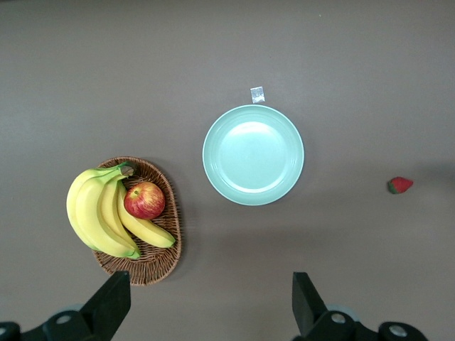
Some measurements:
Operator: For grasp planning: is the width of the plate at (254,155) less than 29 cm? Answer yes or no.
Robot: yes
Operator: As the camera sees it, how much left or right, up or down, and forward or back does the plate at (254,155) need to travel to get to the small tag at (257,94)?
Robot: right 0.6 cm, up 12.0 cm and back 1.0 cm
